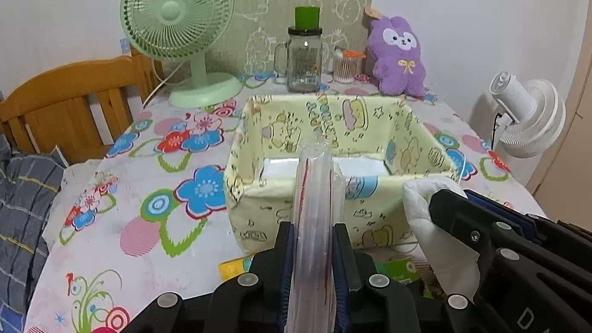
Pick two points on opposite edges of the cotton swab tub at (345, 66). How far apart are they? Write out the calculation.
True size ≈ 7.3 cm
Edges: (333, 63), (362, 70)
Apparent size = √((362 - 333)² + (70 - 63)²) = 30 px
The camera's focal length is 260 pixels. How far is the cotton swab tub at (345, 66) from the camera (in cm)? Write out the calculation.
Depth = focal length × true size / apparent size = 260 × 7.3 / 30 = 63.3 cm
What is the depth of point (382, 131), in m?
0.338
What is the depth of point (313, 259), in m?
0.108
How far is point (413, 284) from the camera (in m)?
0.199
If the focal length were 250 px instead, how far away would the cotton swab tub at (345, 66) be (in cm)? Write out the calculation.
Depth = focal length × true size / apparent size = 250 × 7.3 / 30 = 60.8 cm
